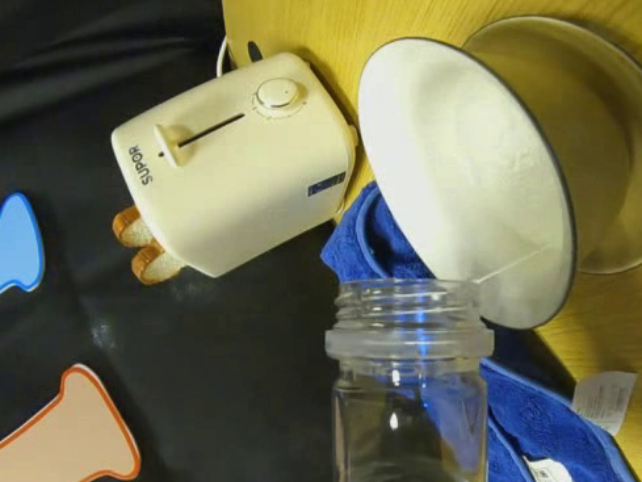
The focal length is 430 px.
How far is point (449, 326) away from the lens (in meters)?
0.086

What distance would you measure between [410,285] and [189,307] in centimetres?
39.3

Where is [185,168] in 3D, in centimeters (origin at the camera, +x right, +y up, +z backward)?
(-9.5, 6.1, -28.3)

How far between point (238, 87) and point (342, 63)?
0.078 metres

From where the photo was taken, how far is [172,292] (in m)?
0.447

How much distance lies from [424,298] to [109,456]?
0.438 metres

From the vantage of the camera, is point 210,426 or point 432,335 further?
point 210,426

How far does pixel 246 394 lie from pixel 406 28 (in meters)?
0.395

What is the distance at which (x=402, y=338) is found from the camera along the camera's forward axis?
0.277 feet

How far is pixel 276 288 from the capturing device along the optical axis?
0.461 metres

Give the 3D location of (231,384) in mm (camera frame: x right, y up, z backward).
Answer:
(-100, -164, -413)

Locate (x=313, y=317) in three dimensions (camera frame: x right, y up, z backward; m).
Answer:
(-0.010, -0.094, -0.455)

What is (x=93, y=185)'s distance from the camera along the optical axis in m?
0.486

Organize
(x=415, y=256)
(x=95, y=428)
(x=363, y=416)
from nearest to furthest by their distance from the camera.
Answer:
(x=363, y=416) < (x=415, y=256) < (x=95, y=428)

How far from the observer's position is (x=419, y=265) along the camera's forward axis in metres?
0.237

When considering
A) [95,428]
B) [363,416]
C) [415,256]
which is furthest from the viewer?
[95,428]

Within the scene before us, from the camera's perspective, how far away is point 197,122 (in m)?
0.286

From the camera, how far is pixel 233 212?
0.296 meters

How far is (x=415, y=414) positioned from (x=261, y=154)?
0.824 ft

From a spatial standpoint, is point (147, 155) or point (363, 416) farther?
point (147, 155)

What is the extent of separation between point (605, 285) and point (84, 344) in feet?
1.590

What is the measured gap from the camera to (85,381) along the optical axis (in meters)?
0.391
